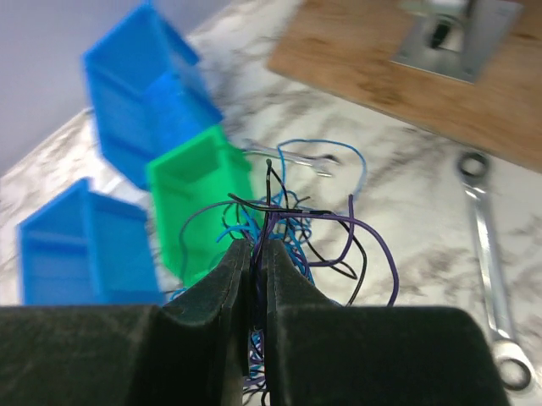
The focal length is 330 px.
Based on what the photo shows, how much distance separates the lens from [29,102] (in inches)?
24.92

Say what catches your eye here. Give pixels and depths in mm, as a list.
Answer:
- metal bracket (449, 35): 343 mm

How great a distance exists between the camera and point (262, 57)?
1.673ft

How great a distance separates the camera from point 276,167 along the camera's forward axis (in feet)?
1.489

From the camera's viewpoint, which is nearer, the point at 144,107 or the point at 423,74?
the point at 423,74

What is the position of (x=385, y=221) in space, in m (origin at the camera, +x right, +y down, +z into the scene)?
(0.128, 0.019, 0.377)

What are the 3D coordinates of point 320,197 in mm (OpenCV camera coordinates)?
(59, -9, 417)

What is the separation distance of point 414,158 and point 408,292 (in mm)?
150

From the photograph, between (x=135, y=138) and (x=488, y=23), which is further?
(x=135, y=138)

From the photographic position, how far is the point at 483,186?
1.111 ft

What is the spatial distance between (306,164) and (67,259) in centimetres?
40.6

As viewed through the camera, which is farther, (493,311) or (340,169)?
(340,169)

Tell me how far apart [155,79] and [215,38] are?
132 millimetres

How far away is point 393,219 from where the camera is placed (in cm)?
37.5

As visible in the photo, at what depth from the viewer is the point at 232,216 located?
0.463 metres

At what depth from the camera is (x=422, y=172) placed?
14.66 inches

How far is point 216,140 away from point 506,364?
1.233ft

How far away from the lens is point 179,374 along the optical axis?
42 mm
